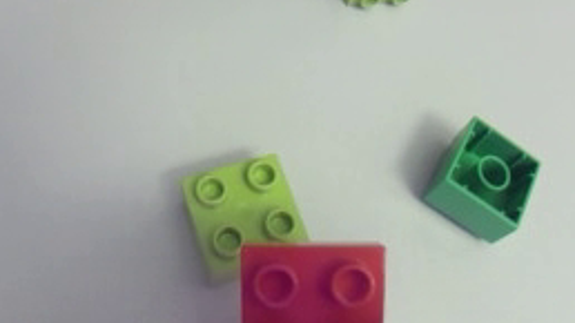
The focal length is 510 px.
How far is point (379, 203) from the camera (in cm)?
18.1
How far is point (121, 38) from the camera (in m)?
0.181
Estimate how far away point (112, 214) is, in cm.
15.9
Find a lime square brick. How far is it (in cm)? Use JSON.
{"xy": [241, 206], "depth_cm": 14.9}
